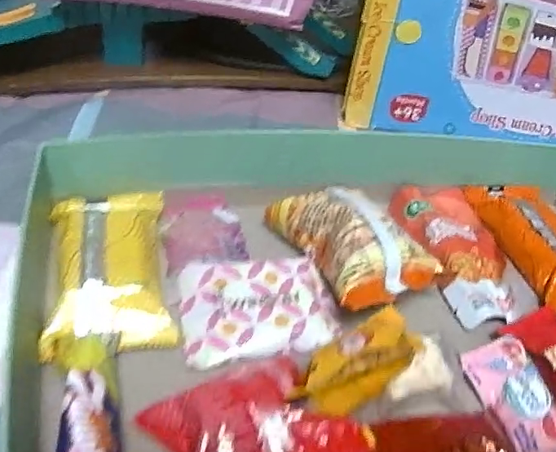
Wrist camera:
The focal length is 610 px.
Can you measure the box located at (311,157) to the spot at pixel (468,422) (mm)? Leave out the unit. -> 199
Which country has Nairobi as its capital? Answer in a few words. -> Kenya
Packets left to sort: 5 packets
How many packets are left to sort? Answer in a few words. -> 5 packets
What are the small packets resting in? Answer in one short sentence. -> They are in a shallow tray or box with pale green sides.
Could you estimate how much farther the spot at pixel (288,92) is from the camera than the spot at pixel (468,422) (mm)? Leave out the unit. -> 296
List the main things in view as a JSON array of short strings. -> ["green-sided tray", "yellow packet", "pink packet", "white packet with pink pattern", "orange packets", "red packets", "blue and yellow Ice Cream Shop box"]
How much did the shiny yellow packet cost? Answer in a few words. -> Can't tell from the photo.
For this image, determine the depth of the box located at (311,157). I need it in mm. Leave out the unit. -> 381
